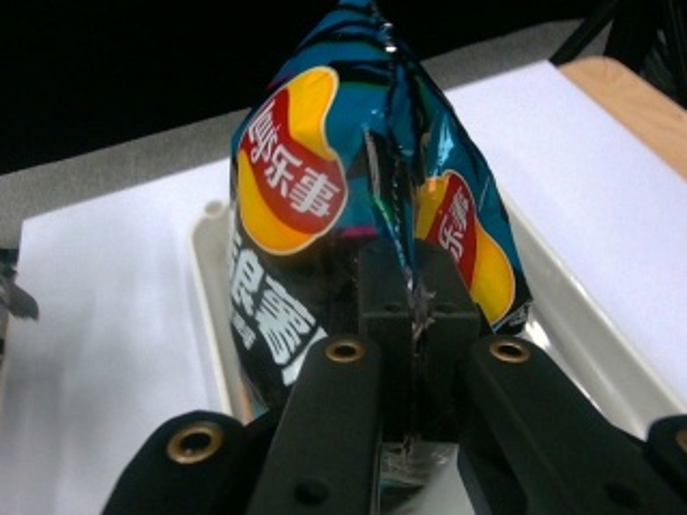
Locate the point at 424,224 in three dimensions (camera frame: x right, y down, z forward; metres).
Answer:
(0.020, -0.008, 0.118)

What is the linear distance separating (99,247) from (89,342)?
0.282ft

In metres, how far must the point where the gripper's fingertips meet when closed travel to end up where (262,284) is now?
0.039

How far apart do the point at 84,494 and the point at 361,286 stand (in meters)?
0.264

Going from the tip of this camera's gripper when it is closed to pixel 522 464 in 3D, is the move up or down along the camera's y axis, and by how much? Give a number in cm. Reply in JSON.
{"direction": "down", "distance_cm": 1.9}

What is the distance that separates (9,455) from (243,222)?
0.853 feet

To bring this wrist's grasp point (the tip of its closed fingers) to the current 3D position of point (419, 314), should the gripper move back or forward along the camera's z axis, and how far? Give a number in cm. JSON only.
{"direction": "back", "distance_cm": 3.1}

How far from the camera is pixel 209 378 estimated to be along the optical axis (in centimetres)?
29.6

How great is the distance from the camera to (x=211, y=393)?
11.40 inches

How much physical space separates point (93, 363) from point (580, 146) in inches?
15.52

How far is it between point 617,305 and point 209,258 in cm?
26.8

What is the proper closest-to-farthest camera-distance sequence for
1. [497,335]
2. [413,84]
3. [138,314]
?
[497,335], [413,84], [138,314]

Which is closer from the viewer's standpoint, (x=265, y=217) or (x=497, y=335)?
(x=497, y=335)

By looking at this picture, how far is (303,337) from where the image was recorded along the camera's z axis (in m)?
0.122

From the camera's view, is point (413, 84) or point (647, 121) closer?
point (413, 84)

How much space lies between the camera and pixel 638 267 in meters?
0.298

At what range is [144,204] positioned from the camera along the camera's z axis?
0.396 meters

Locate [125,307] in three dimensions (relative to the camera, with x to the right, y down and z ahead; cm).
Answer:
(-15.6, 3.6, 33.6)

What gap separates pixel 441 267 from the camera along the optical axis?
0.095m

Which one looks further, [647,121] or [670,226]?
[647,121]

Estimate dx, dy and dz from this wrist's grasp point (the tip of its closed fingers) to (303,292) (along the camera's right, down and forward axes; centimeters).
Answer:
(-2.1, 0.3, 0.7)

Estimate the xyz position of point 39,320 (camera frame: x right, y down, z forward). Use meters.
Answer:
(-0.220, 0.046, 0.341)

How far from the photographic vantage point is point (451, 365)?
0.080m

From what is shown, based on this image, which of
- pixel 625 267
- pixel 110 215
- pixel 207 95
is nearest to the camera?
pixel 625 267

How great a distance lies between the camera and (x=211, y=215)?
32.8cm

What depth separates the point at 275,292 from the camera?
12.8 centimetres

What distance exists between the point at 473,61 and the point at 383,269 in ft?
4.760
